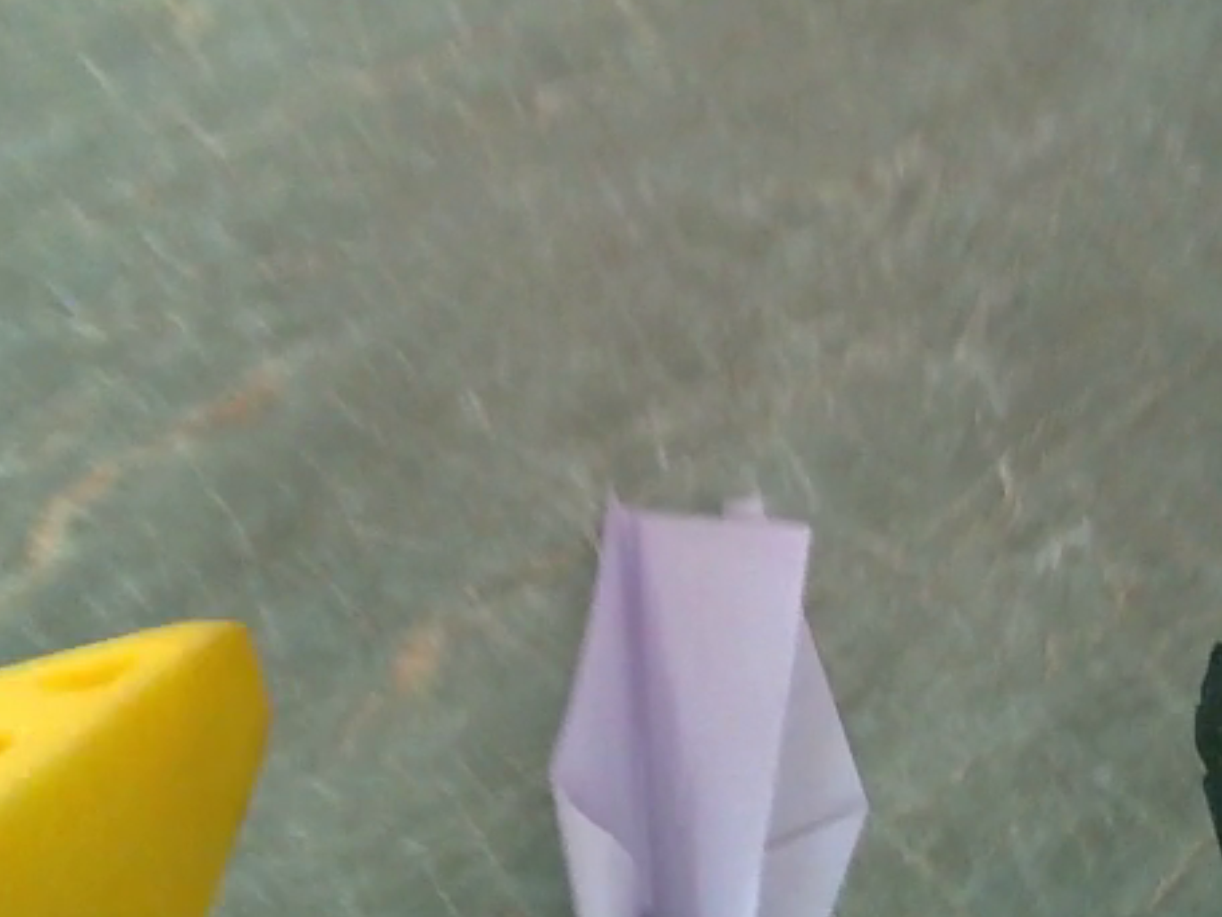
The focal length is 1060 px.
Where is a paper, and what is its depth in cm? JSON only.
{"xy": [703, 768], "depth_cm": 26.8}
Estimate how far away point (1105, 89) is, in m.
0.450
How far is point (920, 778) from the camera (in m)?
0.305
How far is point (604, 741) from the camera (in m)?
0.288
